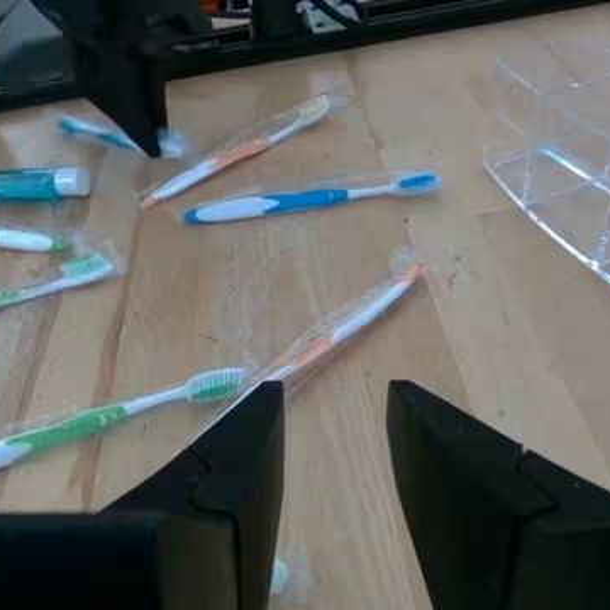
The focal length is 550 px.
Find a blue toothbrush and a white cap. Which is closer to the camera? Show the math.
Blue toothbrush: at (273, 204), depth ≈ 39.3 cm
White cap: at (70, 177), depth ≈ 44.4 cm
Comparison: 39.3 < 44.4
Answer: blue toothbrush
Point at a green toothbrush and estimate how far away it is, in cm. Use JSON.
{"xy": [214, 383], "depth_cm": 28.3}
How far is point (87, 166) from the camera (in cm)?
48.7
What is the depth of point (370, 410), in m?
0.271
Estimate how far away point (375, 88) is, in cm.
50.8
